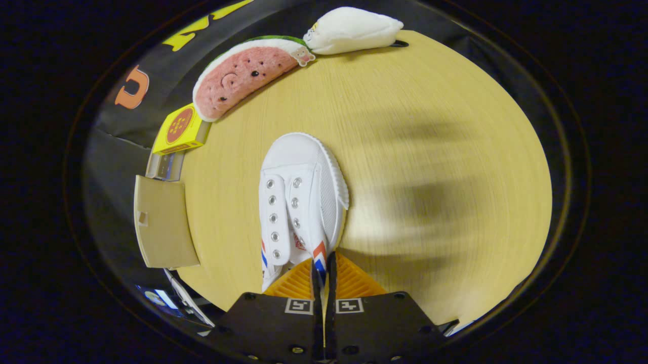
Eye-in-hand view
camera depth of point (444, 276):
0.103 m.
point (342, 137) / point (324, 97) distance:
0.088 m.
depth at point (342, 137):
0.172 m.
